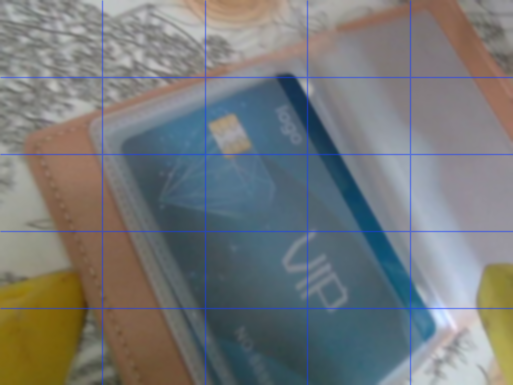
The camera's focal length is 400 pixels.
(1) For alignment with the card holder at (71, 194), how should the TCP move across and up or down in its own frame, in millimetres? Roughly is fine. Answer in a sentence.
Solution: Lining up the fingers on the card holder at (71, 194) means moving them 53 millimeters left and 16 millimeters up.
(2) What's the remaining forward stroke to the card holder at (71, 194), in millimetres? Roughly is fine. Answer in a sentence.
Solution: The remaining forward travel before the fingers are even with the card holder at (71, 194) is 15 millimeters.
